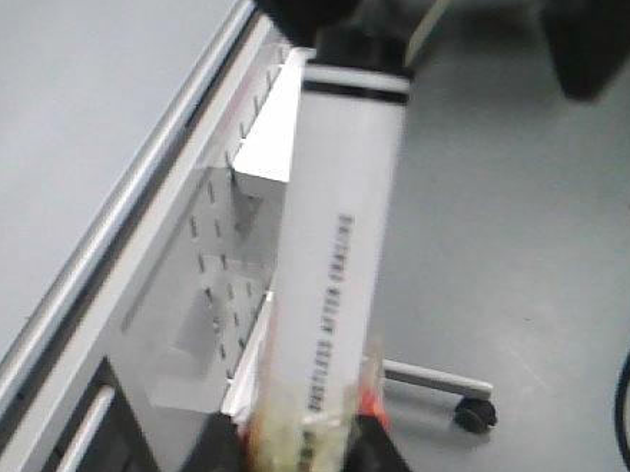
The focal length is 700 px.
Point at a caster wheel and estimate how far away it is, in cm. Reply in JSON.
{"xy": [476, 415], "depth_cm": 114.7}
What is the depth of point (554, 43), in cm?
9.5
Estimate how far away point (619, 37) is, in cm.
9.2
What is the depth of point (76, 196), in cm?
35.8
